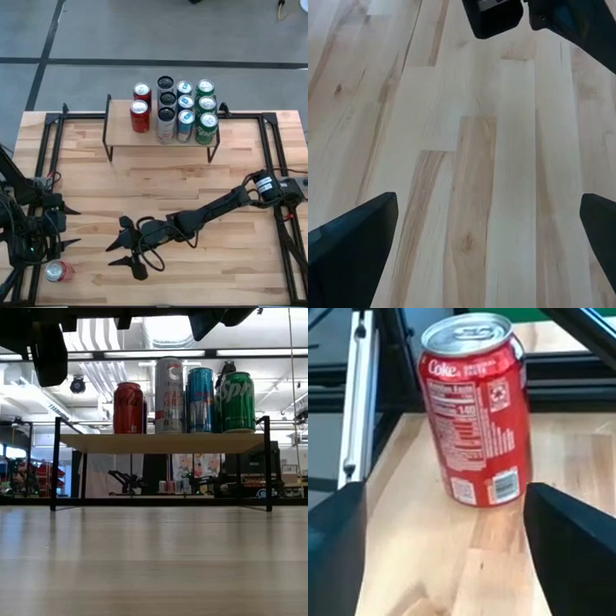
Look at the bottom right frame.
Q1. I want to know how far the rail @ (356,393) is from the camera.
A1. Roughly 37.1 cm.

Q2. Determine the length of the red cola can @ (477,412).
A2. Looks like 12.7 cm.

Q3. teleop here, will the red cola can @ (477,412) fit between the pads at 4 cm open?
A3. no

